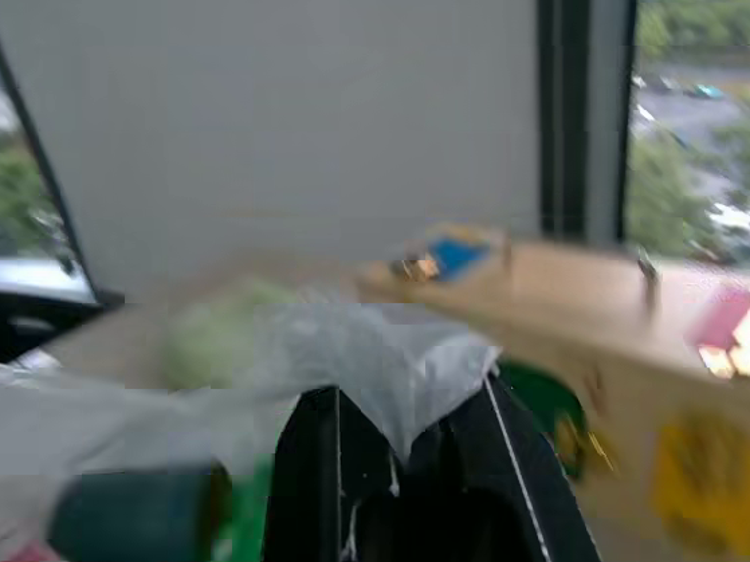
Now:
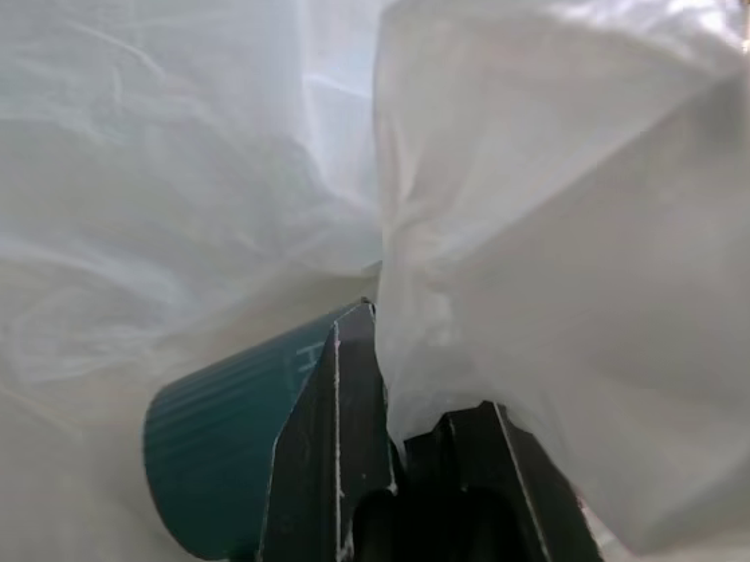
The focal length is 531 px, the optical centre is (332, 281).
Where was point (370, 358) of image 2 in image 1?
moved
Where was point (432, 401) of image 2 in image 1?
moved
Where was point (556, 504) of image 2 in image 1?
on the gripper
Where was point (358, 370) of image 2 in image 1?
moved
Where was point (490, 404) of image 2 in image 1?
moved
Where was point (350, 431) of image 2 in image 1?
on the gripper
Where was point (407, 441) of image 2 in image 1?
on the gripper
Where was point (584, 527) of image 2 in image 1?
on the gripper
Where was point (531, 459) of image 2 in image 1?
on the gripper
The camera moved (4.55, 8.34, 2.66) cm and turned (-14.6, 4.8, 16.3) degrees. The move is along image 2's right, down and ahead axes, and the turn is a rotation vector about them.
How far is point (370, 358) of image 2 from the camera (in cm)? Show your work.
Same point in image 1: it moved, so can't triangulate
Estimated depth: about 7.0 cm
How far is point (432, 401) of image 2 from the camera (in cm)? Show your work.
Same point in image 1: it moved, so can't triangulate
Estimated depth: about 6.5 cm
